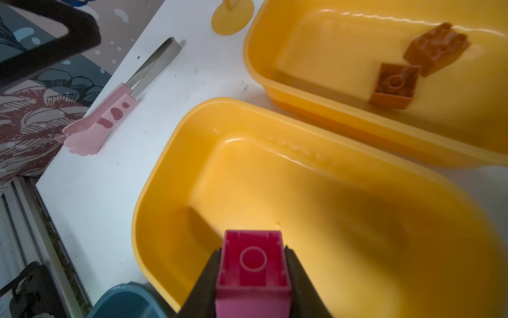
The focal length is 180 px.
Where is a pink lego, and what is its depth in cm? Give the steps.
Position in the image: (253, 287)
Edge pixels: (218, 274), (288, 274)
Size in the image = 288 − 218 = 70 px
Physical size ≈ 3.1 cm
Depth = focal length × physical size / size in the image = 180 × 3.1 / 70 = 8.0 cm
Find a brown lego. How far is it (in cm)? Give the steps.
Position in the image: (436, 49)
Edge pixels: (427, 32), (446, 66)
Size in the image = √((446 − 427)² + (66 − 32)²) = 39 px
Physical size ≈ 3.5 cm
Depth = focal length × physical size / size in the image = 180 × 3.5 / 39 = 16.2 cm
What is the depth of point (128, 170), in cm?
27.7
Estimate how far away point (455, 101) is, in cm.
16.6
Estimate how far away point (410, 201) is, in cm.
13.7
